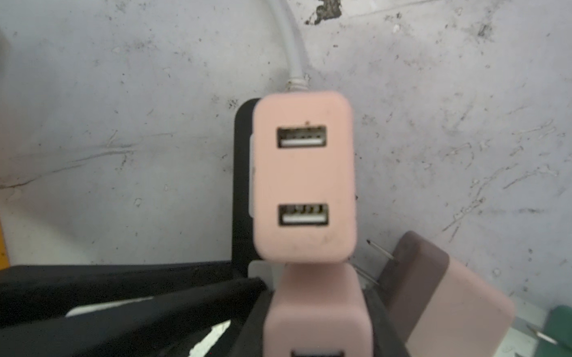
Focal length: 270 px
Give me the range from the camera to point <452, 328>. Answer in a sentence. From the viewpoint of this photo, point <452, 328> is 10.8 cm away.
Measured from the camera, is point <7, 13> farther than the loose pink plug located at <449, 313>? Yes
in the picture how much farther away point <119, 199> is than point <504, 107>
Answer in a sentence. The camera's distance to point <119, 199> is greater than its distance to point <504, 107> by 4.1 cm.
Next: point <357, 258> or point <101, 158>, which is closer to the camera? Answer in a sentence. Depth-wise, of point <357, 258> and point <101, 158>, the nearer is point <357, 258>.
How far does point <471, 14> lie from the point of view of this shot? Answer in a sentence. The range from the camera to point <471, 14> is 12.6 cm.
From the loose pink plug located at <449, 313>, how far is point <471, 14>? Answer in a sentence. The actual distance between the loose pink plug located at <449, 313> and point <471, 14> is close to 13.5 cm.
